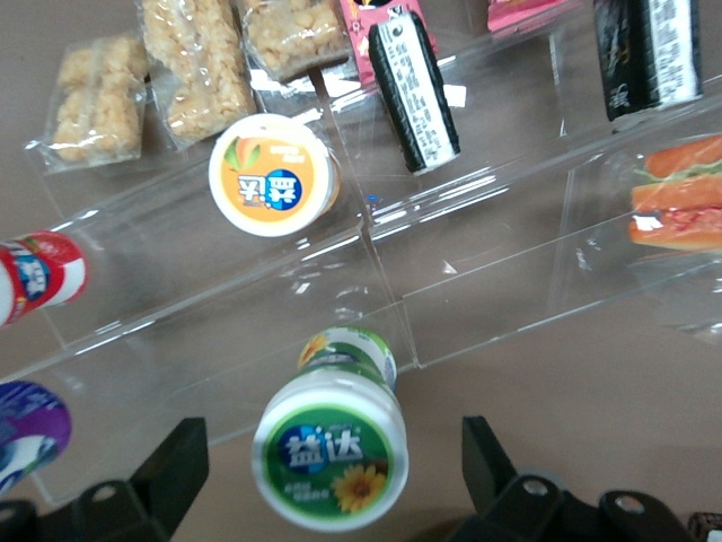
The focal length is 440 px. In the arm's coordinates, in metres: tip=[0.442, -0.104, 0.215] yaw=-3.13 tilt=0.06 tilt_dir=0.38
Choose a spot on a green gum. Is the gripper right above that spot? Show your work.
Green gum: at (329, 443)
Spot straight below the gripper: (338, 421)
Error right in the picture ≈ -0.002 m
Error up in the picture ≈ -0.004 m
Picture right, in the arm's axes = (cos(yaw), sin(yaw)) = (cos(-3.13), sin(-3.13)) = (-1.000, -0.012)
Picture up, in the arm's axes = (-sin(yaw), cos(yaw)) = (0.012, -1.000)
Move = error right × picture right + error up × picture up = -0.002 × (-1.000, -0.012) + (-0.004) × (0.012, -1.000) = (0.002, 0.004) m
New position = tip + move = (0.442, -0.104) + (0.002, 0.004) = (0.444, -0.100) m
Length of the move = √(0.002² + 0.004²) = 0.004 m
Lined up (within 0.02 m)? 0.004 < 0.02, so yes
